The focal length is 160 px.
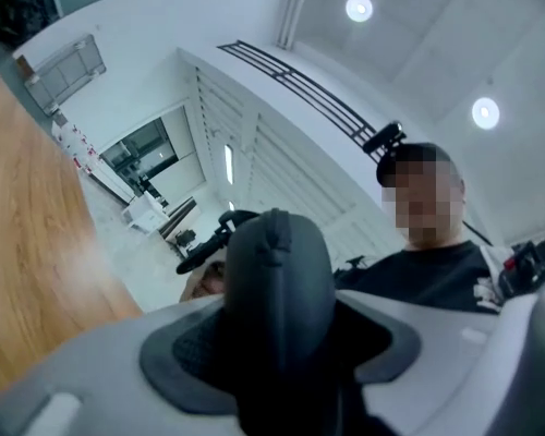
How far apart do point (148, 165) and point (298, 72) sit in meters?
3.717

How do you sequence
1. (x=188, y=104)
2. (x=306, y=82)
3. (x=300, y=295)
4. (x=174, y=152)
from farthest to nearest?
1. (x=174, y=152)
2. (x=188, y=104)
3. (x=306, y=82)
4. (x=300, y=295)

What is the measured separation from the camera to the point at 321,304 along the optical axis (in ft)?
0.278

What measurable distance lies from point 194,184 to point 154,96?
301.6 centimetres

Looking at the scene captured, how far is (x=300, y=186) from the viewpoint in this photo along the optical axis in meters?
2.339

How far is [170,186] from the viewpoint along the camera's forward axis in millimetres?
4188

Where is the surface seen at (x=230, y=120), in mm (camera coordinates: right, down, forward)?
(-721, -1650, 2515)

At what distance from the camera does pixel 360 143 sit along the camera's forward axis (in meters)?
1.733

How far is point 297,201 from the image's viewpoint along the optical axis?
2.646 meters

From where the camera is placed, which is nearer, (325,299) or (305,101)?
(325,299)

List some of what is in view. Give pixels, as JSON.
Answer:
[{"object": "matte black rounded glasses case", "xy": [275, 265]}]

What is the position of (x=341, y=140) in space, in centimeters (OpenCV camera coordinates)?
(73.2, -83.0, 157.4)

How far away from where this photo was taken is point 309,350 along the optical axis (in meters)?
0.077

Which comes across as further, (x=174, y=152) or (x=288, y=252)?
(x=174, y=152)

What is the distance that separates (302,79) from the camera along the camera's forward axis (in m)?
2.005

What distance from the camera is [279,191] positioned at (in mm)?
2831

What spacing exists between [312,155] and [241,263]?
173.0cm

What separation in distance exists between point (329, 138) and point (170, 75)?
2.810 m
